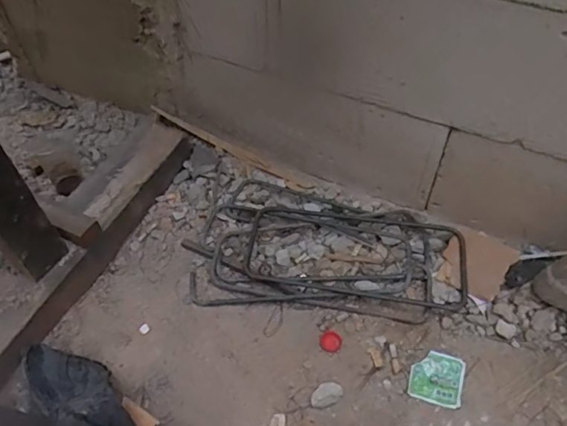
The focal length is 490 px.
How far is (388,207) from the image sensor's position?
2.917 ft

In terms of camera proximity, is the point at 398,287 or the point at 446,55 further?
the point at 398,287

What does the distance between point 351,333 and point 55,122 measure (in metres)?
0.782

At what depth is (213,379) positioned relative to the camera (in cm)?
69.8

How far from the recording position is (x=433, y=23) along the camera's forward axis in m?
0.639

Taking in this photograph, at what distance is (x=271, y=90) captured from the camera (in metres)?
0.869

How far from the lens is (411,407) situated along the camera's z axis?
667 millimetres

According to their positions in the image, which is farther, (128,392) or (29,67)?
(29,67)

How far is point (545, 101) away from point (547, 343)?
0.345 meters

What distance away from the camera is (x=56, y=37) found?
3.513ft

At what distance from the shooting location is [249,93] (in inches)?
35.38

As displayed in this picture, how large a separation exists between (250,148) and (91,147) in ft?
1.084

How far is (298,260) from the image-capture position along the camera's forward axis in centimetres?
82.5

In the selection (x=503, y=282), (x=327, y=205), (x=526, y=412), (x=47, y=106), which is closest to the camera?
(x=526, y=412)

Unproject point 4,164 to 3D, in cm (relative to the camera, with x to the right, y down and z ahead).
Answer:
(-35.1, -6.1, 61.2)

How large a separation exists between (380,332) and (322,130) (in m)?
0.351

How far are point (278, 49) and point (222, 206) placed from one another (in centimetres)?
28.9

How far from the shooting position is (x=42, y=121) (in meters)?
1.067

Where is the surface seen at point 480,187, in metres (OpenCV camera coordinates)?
(0.322, -0.042, 0.793)

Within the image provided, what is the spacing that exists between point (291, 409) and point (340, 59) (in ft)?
1.708

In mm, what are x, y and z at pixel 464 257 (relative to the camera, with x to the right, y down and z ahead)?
(292, 71, 783)

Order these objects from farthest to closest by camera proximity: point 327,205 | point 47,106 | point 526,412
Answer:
point 47,106 > point 327,205 > point 526,412

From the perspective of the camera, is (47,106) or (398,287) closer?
(398,287)
